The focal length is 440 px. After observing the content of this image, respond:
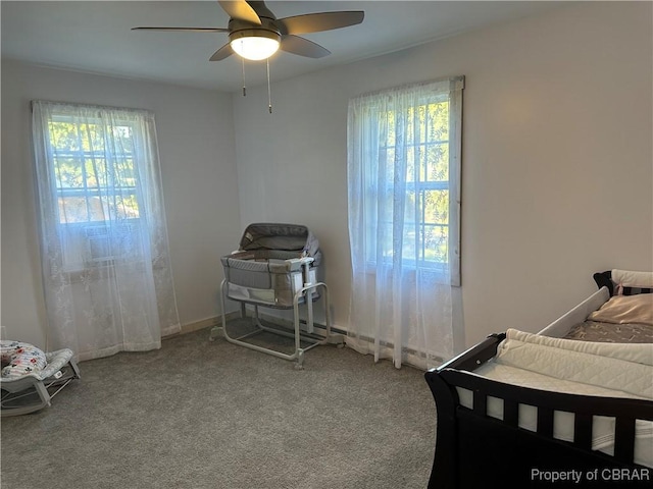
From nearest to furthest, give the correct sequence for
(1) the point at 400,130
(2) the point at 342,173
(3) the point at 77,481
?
(3) the point at 77,481 → (1) the point at 400,130 → (2) the point at 342,173

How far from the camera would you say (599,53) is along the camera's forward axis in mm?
2373

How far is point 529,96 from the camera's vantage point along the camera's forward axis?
2.65 metres

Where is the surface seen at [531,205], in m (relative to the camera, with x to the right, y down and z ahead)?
(1.26, -0.24, 2.72)

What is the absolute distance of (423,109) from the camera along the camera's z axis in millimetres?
3078

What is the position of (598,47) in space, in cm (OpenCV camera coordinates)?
(147, -106, 237)

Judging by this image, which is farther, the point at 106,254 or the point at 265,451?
the point at 106,254

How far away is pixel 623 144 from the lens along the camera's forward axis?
92.0 inches

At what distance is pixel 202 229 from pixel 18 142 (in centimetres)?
168

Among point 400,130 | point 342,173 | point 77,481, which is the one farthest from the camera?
point 342,173

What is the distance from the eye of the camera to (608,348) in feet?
4.62

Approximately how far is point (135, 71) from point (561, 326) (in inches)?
139

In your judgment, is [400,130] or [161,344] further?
[161,344]

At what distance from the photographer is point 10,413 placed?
2.81 m

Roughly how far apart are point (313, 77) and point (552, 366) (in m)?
3.10

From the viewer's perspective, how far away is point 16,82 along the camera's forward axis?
3.26 m

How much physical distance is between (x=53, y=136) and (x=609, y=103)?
149 inches

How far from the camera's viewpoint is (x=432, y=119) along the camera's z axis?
10.0 feet

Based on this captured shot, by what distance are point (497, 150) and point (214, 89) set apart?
9.26 feet

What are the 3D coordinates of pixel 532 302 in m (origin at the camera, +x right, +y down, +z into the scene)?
(1.31, 0.37, 2.80)

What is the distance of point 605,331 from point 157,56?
324 cm

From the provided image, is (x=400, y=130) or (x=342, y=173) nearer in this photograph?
(x=400, y=130)

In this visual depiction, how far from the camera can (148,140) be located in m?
3.90
